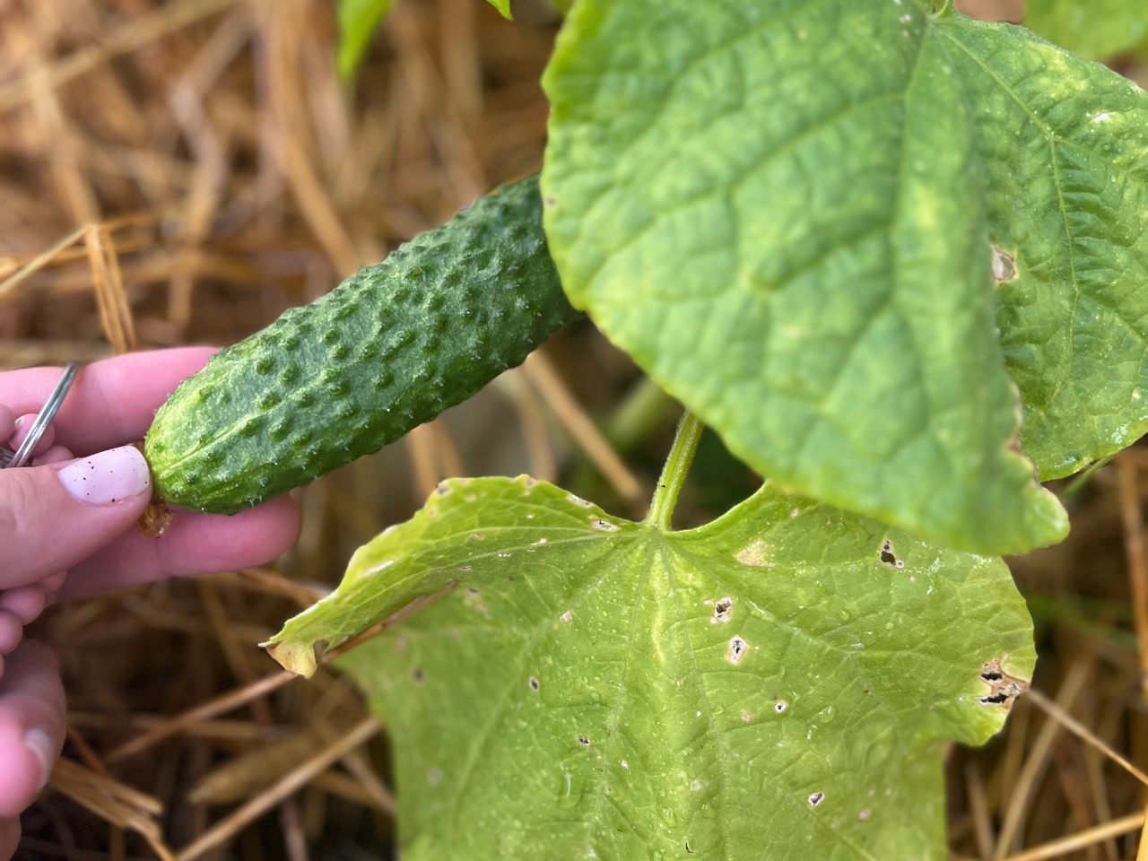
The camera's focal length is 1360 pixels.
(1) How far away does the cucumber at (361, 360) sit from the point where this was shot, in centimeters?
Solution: It's roughly 23.1 centimeters from the lens.
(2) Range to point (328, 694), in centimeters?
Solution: Point (328, 694) sits about 30.1 centimeters away.
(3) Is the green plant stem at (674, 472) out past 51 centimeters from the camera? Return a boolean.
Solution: false
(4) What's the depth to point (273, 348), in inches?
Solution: Somewhere near 9.1 inches.
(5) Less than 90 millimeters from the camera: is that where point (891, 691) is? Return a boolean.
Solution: false
